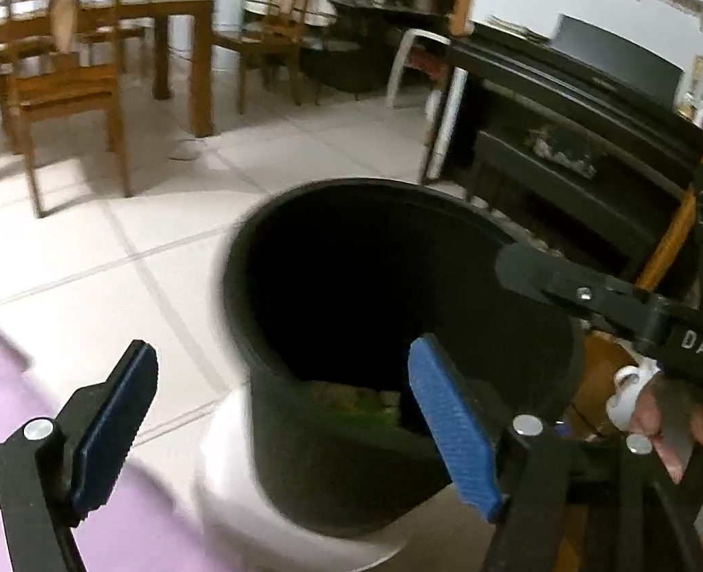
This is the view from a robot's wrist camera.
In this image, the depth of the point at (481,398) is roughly 0.09 m.
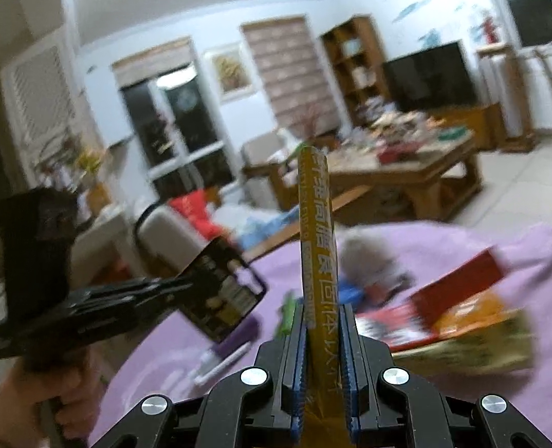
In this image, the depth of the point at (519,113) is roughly 2.39 m.
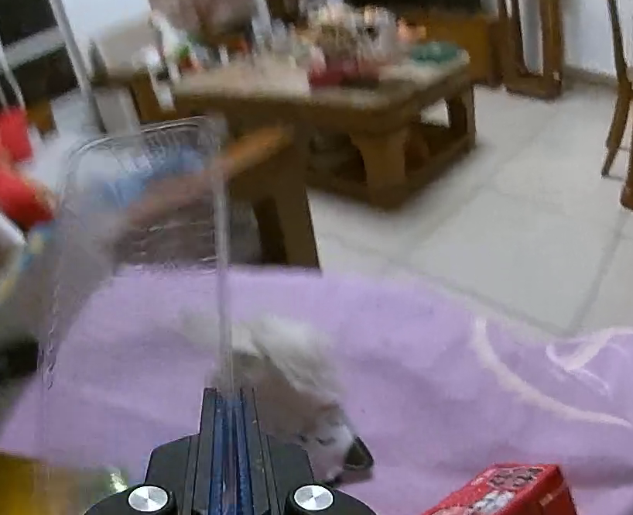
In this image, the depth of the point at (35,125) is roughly 2.58 m.
